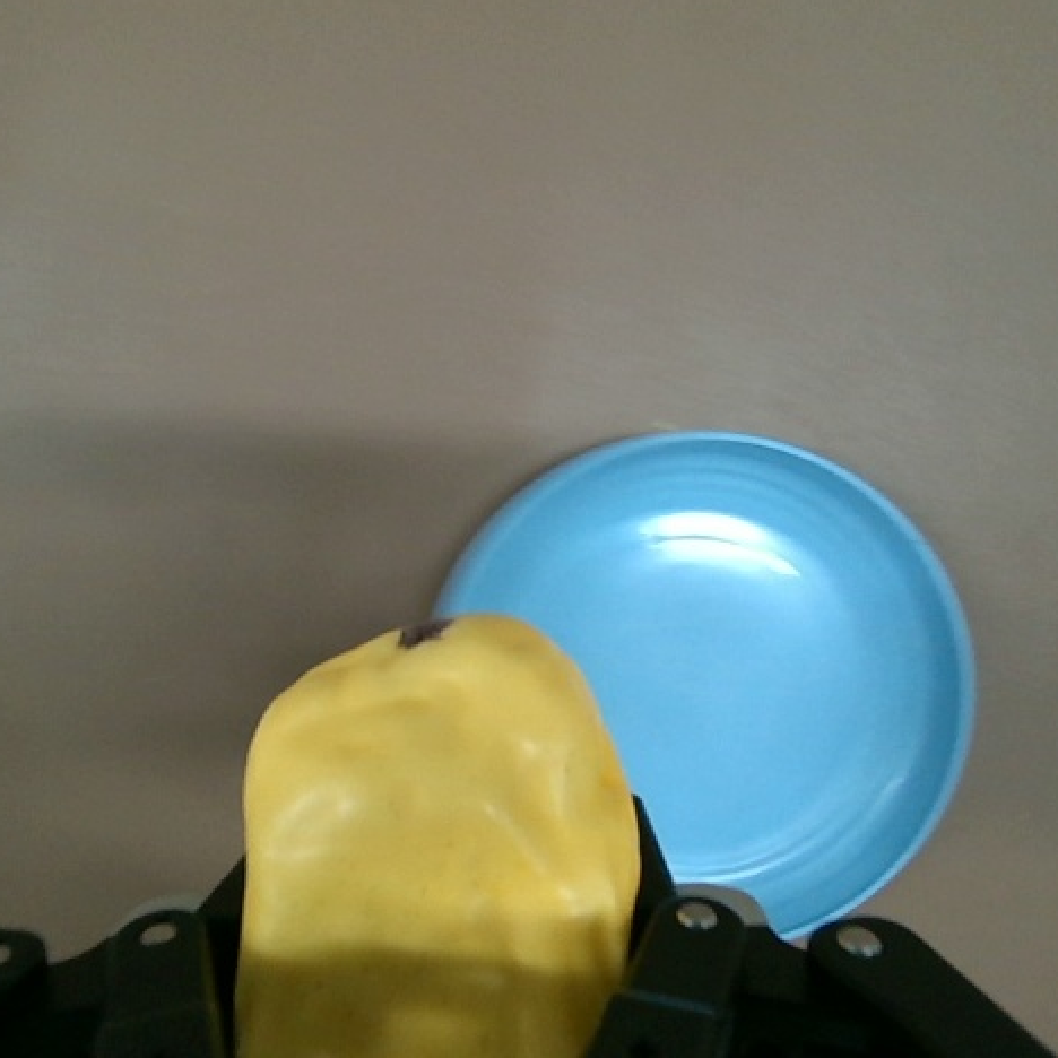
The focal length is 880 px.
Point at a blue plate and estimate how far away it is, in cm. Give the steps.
Location: (762, 622)
Edge pixels: (577, 457), (920, 845)
Span in the image = sqrt((920 - 577)^2 + (845 - 457)^2) = 518 px
True span ≈ 19.1 cm
Depth = focal length * true span / span in the image = 880 * 19.1 / 518 = 32.4 cm
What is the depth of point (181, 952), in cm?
10.8
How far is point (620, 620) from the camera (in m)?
0.334
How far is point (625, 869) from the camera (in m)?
0.122
